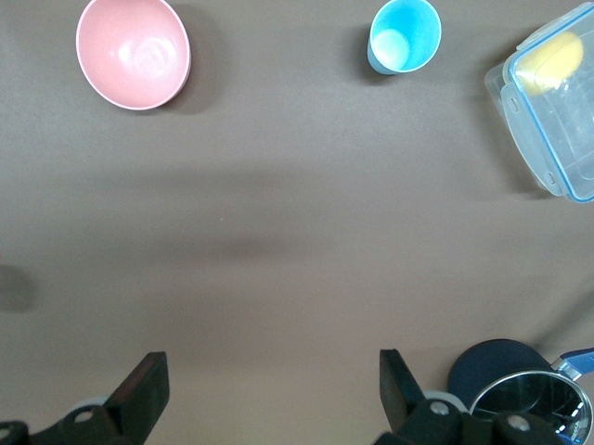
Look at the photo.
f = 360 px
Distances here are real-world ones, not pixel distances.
Between the spot at pixel column 221, row 183 and the spot at pixel column 251, row 224, the distance is 7.3 centimetres.
The camera sees the spot at pixel column 393, row 189 at a depth of 50.4 centimetres.
The actual distance between the spot at pixel column 145, row 413 and the spot at pixel column 561, row 248 is close to 58.8 centimetres.
For the spot at pixel column 145, row 413 versus the spot at pixel column 221, row 183, closer to the camera is the spot at pixel column 145, row 413.
